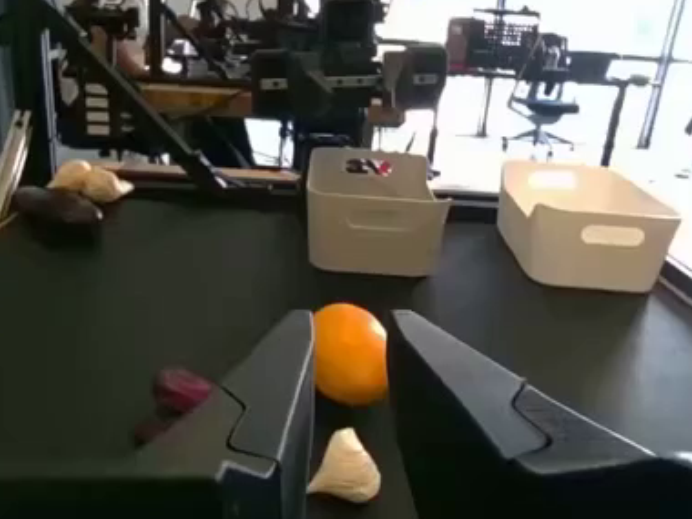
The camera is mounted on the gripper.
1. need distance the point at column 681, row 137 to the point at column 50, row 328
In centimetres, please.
397.9 cm
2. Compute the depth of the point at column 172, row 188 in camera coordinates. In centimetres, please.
About 77.8 cm.
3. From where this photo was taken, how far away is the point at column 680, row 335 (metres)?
It's roughly 0.515 m from the lens.
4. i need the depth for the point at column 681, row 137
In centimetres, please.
It's about 364.3 cm away.
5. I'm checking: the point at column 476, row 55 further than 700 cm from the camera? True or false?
false
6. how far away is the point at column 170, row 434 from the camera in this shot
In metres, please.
The depth is 0.062 m.
